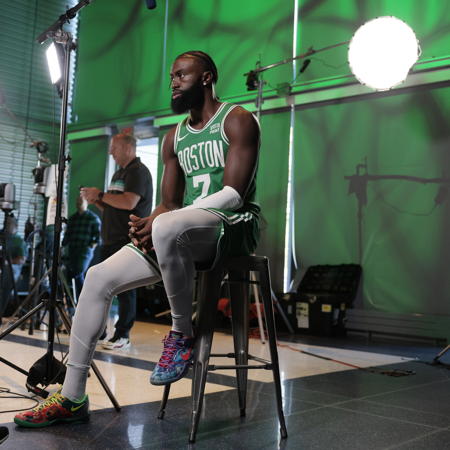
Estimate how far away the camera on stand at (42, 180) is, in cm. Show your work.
Edge pixels: (42, 166), (36, 193)
Actual size ≈ 26.6 cm
Size in pixels = √((42 − 36)² + (193 − 166)²) = 28 px
Focal length ≈ 520 px
Depth = focal length × actual size ÷ size in pixels = 520 × 26.6 ÷ 28 = 494.0 cm
